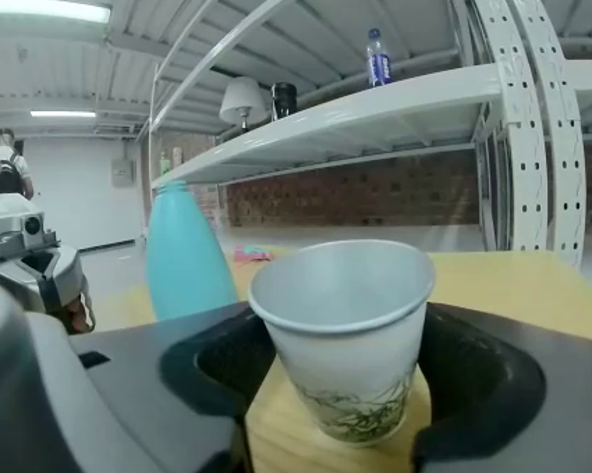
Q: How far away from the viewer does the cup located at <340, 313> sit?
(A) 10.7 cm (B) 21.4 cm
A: A
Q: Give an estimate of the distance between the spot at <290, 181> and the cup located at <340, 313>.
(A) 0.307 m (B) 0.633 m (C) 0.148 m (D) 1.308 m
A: D
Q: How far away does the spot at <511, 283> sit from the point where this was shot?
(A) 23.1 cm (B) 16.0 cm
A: B
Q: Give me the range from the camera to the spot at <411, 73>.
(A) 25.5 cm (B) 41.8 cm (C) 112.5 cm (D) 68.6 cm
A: D
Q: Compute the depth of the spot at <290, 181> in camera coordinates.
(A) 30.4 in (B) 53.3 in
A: B
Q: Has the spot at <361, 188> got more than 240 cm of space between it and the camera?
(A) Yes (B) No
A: B
